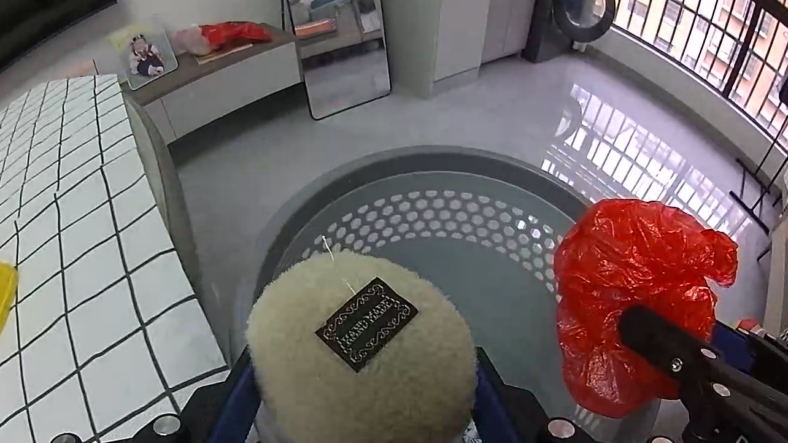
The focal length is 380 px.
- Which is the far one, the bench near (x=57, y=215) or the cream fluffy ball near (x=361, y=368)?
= bench
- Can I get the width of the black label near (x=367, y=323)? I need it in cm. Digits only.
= 1.6
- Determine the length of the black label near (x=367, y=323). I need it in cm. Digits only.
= 2.4
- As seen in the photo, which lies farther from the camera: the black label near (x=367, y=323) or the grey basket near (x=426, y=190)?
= grey basket
